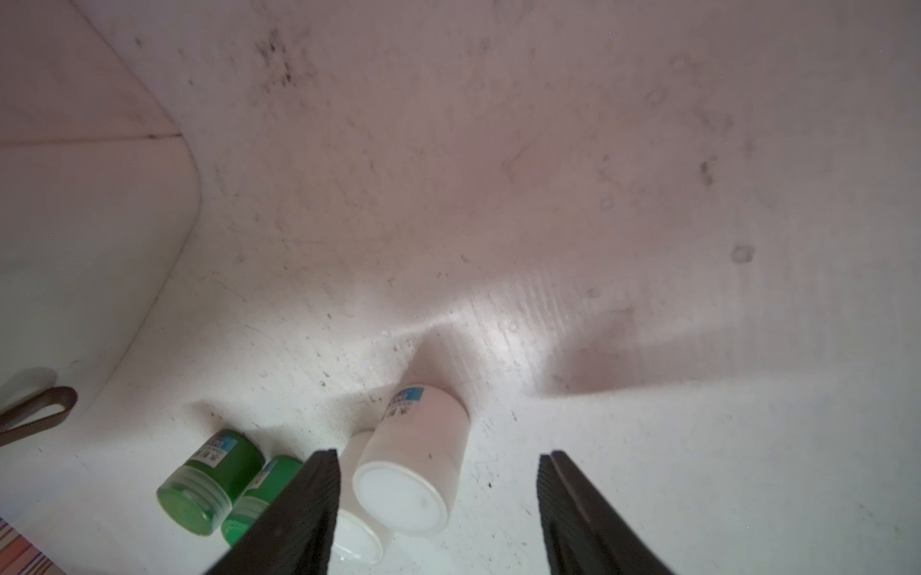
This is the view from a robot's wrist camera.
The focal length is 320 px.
Q: Where is the green cans located at (205, 483) left-right relative to the gripper fingers, and how far in centimetres? No need to be exact. Leave out the unit. Use signs: + is right.
A: -12
Q: How much distance separates the camera from the green cans located at (205, 483) in centimetres? No need to be exact. Leave out the unit.
A: 16
Q: How much higher or lower than the tool line is the green cans located at (205, 483), as seen by the wrist camera in centimetres? No need to be exact. Leave out the unit. Use signs: + is down.
A: 6
